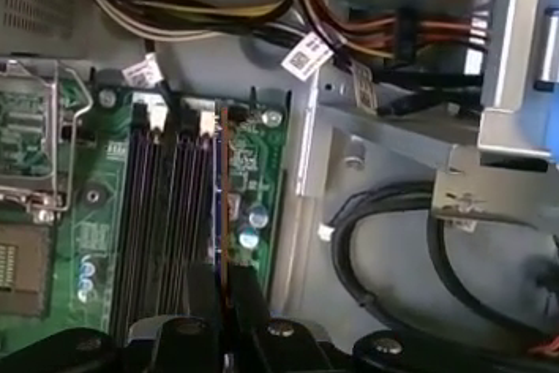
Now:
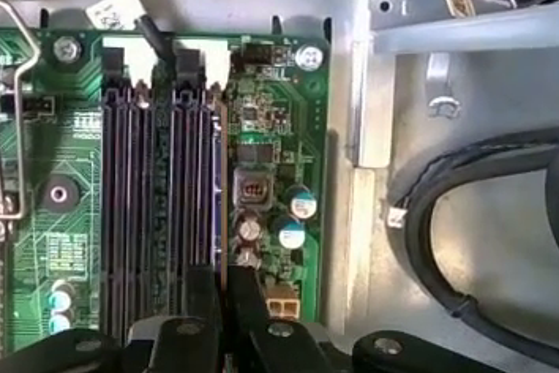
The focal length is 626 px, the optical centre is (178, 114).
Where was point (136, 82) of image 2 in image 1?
[154, 127]
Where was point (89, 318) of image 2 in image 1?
[105, 284]
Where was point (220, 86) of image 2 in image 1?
[209, 134]
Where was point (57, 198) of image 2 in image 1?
[91, 199]
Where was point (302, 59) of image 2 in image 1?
[267, 119]
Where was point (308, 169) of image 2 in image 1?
[265, 194]
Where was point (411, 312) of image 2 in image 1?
[332, 301]
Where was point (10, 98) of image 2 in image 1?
[67, 129]
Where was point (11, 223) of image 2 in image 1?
[59, 213]
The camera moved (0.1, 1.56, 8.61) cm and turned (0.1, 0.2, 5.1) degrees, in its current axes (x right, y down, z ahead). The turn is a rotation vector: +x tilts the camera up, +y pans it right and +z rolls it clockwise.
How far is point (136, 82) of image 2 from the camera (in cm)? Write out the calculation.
In image 1: (154, 127)
Lens distortion: small
Without the rotation = (154, 127) rotated by (-0.1, -0.2, -5.1) degrees = (153, 130)
Disparity in y = 130 - 82 = 48 px
Pixels from centre = 130 - 114 = 16 px
Depth = (focal length · move down - pixels from centre · move ahead) / disparity = (626 · 1.56 - 16 · 8.61) / 48 = (976.56 - 137.76) / 48 = 838.8 / 48 = 17.5 cm
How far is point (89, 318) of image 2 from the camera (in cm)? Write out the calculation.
In image 1: (105, 284)
Lens distortion: small
Without the rotation = (105, 284) rotated by (-0.1, -0.2, -5.1) degrees = (118, 291)
Disparity in x = 118 - 89 = 29 px
Pixels from centre = 118 - 178 = -60 px
Depth = (focal length · move right - pixels from centre · move ahead) / disparity = (626 · 0.1 - (-60) · 8.61) / 29 = (62.6 - (-516.6)) / 29 = 579.2 / 29 = 20.0 cm
